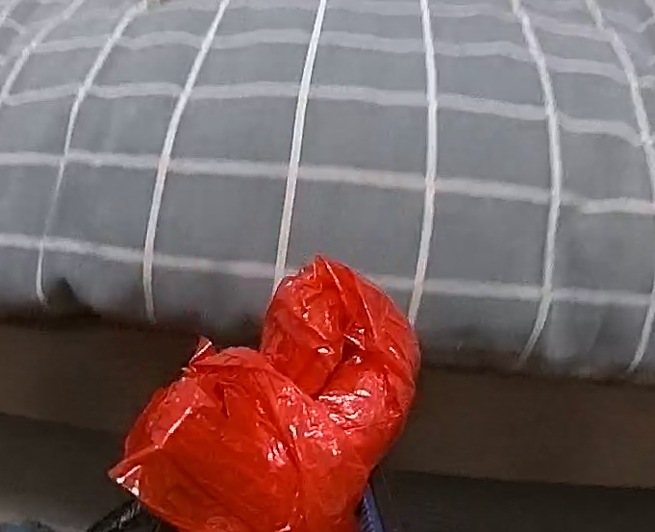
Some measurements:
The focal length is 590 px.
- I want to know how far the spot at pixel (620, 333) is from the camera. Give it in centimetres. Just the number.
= 21.3
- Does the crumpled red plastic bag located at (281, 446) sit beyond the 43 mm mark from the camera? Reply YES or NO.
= YES.
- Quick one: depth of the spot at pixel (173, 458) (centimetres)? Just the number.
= 9.0
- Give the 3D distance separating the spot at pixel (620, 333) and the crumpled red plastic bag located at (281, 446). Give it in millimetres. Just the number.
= 171
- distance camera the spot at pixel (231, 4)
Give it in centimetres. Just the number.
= 27.9
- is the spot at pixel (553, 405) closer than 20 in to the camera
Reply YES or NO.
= YES.
